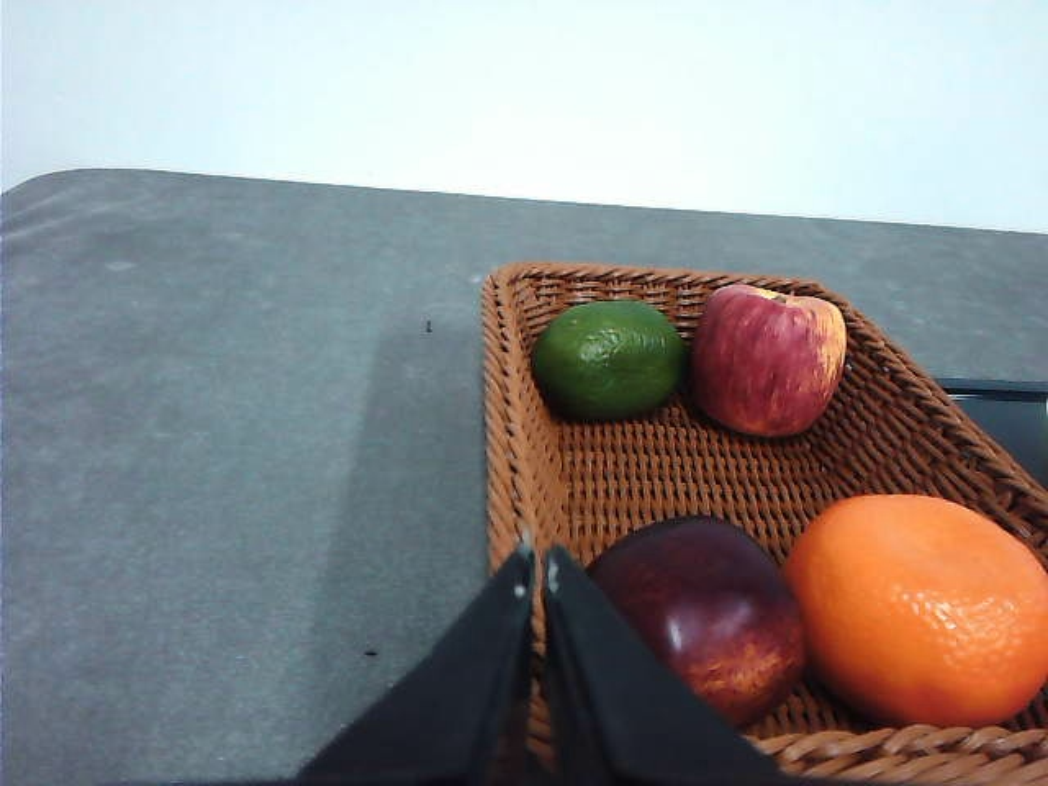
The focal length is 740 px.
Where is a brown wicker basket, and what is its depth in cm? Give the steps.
Location: (573, 483)
Opposite edges: (485, 414), (962, 411)
Apparent size = sqrt((962 - 485)^2 + (414 - 411)^2) = 477 px
Physical size ≈ 19.7 cm
Depth = focal length * physical size / apparent size = 740 * 19.7 / 477 = 30.6 cm
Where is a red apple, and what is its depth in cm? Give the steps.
Location: (770, 347)
Opposite edges: (693, 349), (840, 376)
Apparent size = sqrt((840 - 693)^2 + (376 - 349)^2) = 149 px
Physical size ≈ 6.7 cm
Depth = focal length * physical size / apparent size = 740 * 6.7 / 149 = 33.3 cm
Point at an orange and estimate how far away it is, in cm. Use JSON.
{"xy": [922, 601], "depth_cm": 20.8}
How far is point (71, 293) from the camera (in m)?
0.463
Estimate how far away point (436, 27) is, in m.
0.642
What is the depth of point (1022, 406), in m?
0.445
